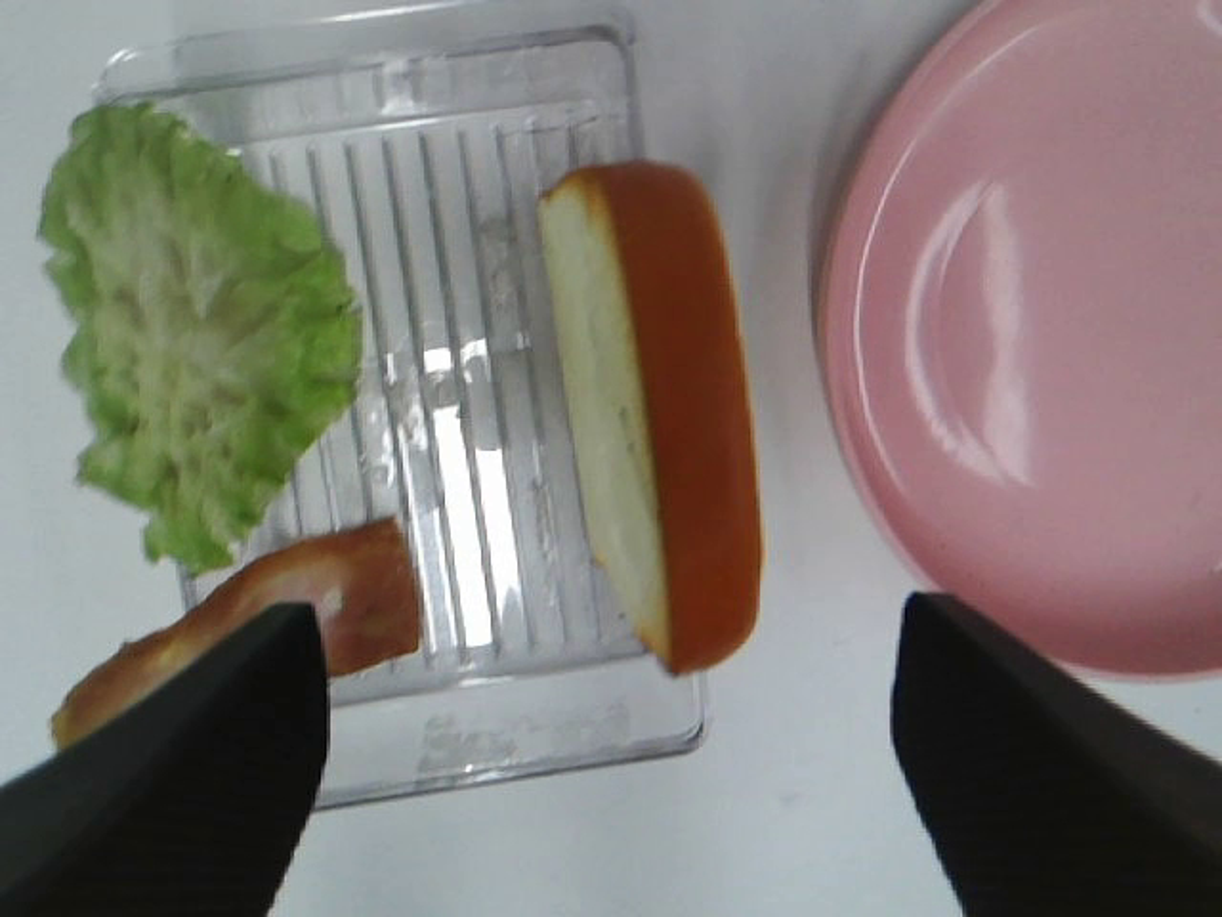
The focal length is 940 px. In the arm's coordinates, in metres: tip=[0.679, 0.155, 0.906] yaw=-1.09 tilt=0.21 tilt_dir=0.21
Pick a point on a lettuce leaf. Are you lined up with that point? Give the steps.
Lettuce leaf: pixel (214, 352)
Spot straight below the gripper: (566, 429)
Offset right in the image: about -0.098 m
Offset up in the image: about 0.023 m
Image right, in the arm's axes = (cos(yaw), sin(yaw)) = (cos(-1.09), sin(-1.09)) = (0.462, -0.887)
Image up, in the arm's axes = (-sin(yaw), cos(yaw)) = (0.887, 0.462)
Move = offset right * image right + offset up * image up = -0.098 * (0.462, -0.887) + 0.023 * (0.887, 0.462) = (-0.025, 0.098) m
Target = tip + move = (0.679, 0.155) + (-0.025, 0.098) = (0.654, 0.253) m
Distance to move = sqrt((-0.025)^2 + 0.098^2) = 0.101 m
Lined up (within 0.02 m)? 0.101 >= 0.02, so no
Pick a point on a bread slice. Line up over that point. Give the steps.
Bread slice: pixel (642, 291)
Spot straight below the gripper: (566, 429)
Offset right in the image: about 0.008 m
Offset up in the image: about 0.045 m
Image right, in the arm's axes = (cos(yaw), sin(yaw)) = (cos(-1.09), sin(-1.09)) = (0.462, -0.887)
Image up, in the arm's axes = (-sin(yaw), cos(yaw)) = (0.887, 0.462)
Move = offset right * image right + offset up * image up = 0.008 * (0.462, -0.887) + 0.045 * (0.887, 0.462) = (0.044, 0.014) m
Target = tip + move = (0.679, 0.155) + (0.044, 0.014) = (0.723, 0.169) m
Distance to move = sqrt(0.044^2 + 0.014^2) = 0.046 m
Lined up already (within 0.02 m)? 0.046 >= 0.02, so no
